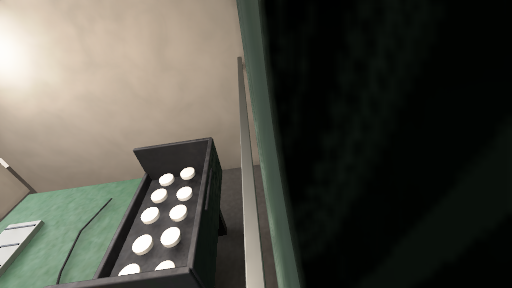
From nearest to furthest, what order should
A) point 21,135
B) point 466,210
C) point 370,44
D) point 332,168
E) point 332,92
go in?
point 466,210 < point 370,44 < point 332,92 < point 332,168 < point 21,135

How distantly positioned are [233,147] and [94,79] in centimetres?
152.9

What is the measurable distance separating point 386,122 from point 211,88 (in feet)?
7.11

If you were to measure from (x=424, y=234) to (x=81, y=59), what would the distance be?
2573mm

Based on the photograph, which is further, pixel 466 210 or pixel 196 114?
pixel 196 114

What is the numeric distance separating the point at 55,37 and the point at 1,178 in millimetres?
2121

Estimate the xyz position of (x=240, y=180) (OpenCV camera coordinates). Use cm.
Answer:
(-18.9, 44.4, 260.0)

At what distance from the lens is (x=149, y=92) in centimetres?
213.4

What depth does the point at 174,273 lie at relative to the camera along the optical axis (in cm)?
76.5

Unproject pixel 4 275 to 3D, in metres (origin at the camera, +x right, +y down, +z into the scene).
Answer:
(-1.389, 0.726, 1.180)

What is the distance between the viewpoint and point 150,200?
146.9 centimetres

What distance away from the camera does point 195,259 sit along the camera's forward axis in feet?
2.65

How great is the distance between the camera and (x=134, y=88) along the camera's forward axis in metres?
2.10

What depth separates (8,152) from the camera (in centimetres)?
239.4

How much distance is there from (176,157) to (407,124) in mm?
1558

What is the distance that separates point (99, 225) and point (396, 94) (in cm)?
175.5

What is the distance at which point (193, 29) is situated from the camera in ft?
6.07

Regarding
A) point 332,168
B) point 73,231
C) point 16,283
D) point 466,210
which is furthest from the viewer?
point 73,231

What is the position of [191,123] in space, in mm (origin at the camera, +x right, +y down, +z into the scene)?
(-715, -227, 2371)

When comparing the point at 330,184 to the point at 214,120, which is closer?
the point at 330,184

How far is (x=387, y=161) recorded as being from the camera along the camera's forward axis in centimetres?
13.8

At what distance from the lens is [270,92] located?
32.88 inches

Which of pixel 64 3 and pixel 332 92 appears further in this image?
pixel 64 3
